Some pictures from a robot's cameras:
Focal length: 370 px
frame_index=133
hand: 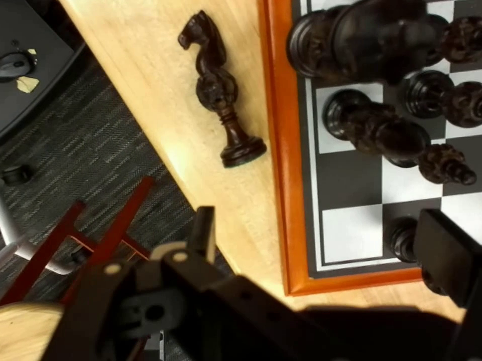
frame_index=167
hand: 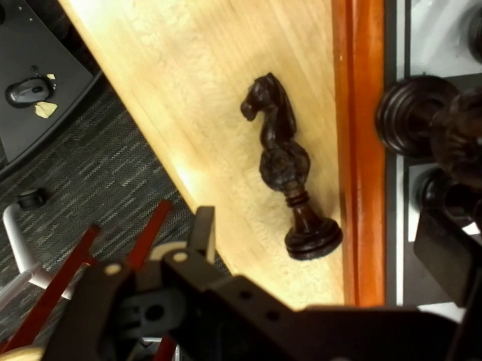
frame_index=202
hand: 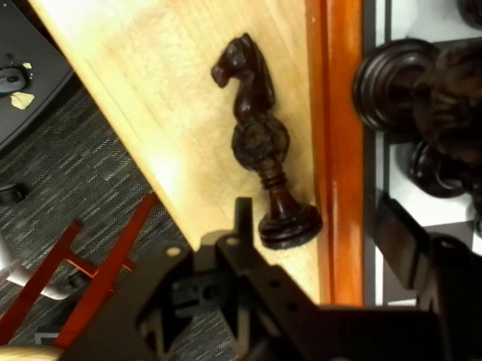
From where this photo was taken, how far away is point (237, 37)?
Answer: roughly 6.2 inches
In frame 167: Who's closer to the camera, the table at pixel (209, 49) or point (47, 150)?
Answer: the table at pixel (209, 49)
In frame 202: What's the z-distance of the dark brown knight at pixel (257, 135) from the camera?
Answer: roughly 5.9 inches
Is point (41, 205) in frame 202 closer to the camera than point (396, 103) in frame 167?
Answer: no
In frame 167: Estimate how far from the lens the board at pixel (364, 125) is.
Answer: roughly 6.8 inches
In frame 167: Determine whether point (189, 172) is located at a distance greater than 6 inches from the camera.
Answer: yes
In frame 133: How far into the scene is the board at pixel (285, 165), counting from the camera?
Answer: roughly 9.6 inches
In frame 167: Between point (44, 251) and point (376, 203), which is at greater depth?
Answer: point (44, 251)
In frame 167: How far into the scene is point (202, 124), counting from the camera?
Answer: roughly 7.5 inches
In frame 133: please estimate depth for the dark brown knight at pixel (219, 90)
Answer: roughly 8.4 inches
